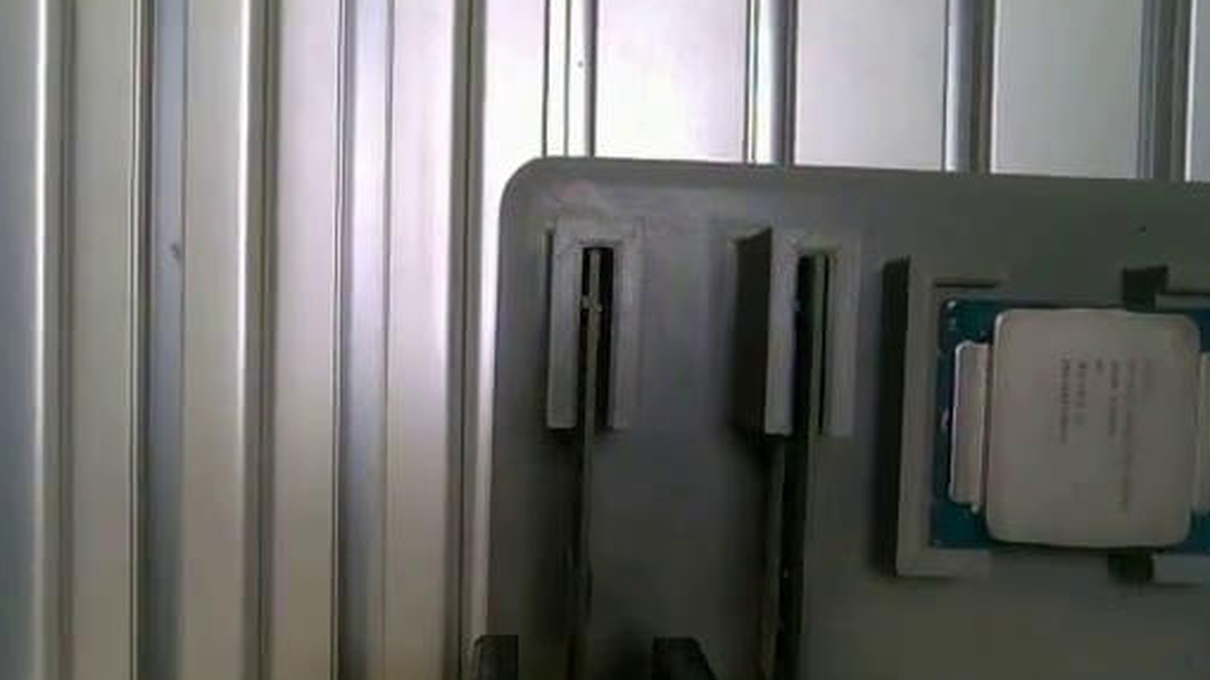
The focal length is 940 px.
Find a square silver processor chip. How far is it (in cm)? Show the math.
Location: (1097, 386)
Edges: (1086, 545), (1098, 310)
Span in pixels = sqrt((1098 - 1086)**2 + (545 - 310)**2) = 235 px
True span ~ 4.2 cm
Distance from the camera = focal length * true span / span in pixels = 940 * 4.2 / 235 = 16.8 cm
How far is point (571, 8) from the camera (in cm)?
18.5
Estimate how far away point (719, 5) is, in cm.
18.4
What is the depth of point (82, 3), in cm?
18.3
